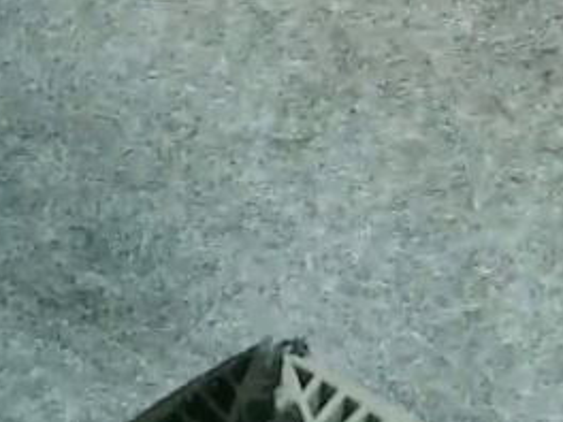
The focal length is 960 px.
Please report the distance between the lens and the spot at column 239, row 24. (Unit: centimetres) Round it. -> 23cm.
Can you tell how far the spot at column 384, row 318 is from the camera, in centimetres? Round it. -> 20cm.
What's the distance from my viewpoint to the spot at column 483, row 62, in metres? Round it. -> 0.23m.
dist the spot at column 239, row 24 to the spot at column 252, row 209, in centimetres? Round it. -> 5cm.
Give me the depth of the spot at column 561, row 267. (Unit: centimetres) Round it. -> 21cm.
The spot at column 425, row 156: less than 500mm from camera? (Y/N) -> Y.
